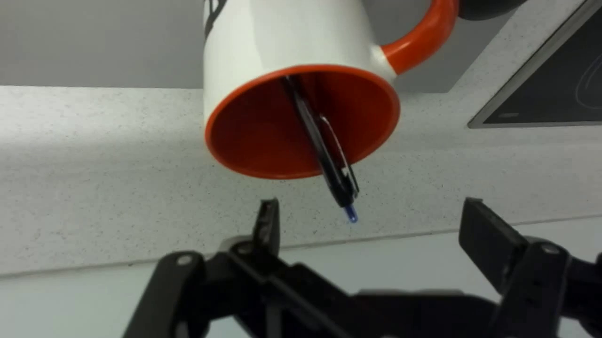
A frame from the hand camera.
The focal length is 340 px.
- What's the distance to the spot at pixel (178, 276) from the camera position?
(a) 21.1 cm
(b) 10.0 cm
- b
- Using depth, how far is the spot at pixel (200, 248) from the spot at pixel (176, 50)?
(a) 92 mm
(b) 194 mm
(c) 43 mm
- b
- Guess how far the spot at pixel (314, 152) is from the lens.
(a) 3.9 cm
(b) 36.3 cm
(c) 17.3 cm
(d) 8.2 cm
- c
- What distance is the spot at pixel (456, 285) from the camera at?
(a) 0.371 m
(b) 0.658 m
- a
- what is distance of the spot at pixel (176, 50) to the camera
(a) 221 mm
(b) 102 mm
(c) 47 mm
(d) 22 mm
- a
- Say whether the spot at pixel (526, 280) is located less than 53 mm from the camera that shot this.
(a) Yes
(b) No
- b
